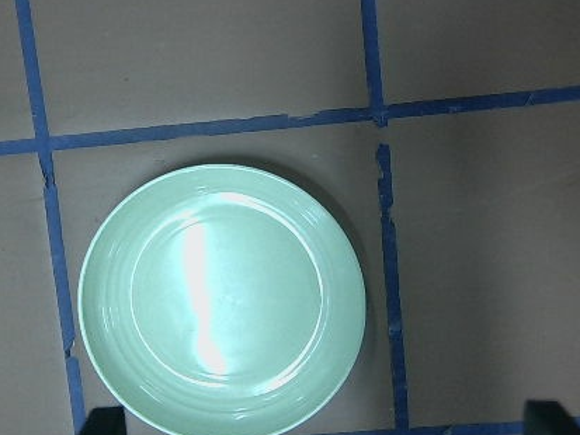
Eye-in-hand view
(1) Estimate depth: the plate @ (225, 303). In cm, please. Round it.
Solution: About 48 centimeters.
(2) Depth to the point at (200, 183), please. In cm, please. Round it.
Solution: Its depth is about 46 centimeters.
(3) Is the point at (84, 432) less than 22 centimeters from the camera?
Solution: Yes
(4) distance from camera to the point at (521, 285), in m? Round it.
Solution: Maybe 0.48 meters.
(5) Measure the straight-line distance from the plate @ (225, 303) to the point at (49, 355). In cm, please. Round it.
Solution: About 14 centimeters.
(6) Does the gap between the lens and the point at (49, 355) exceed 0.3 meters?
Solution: Yes
